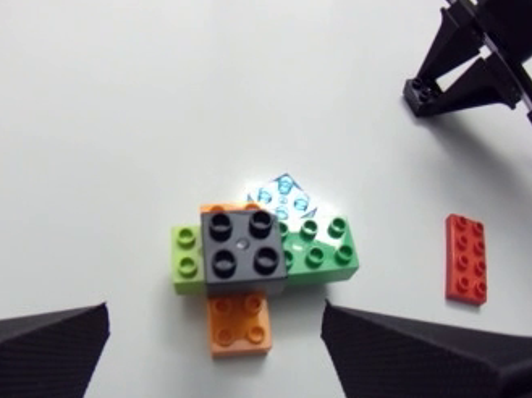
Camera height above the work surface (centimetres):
20.4
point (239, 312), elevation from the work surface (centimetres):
1.9
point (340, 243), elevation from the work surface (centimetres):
4.1
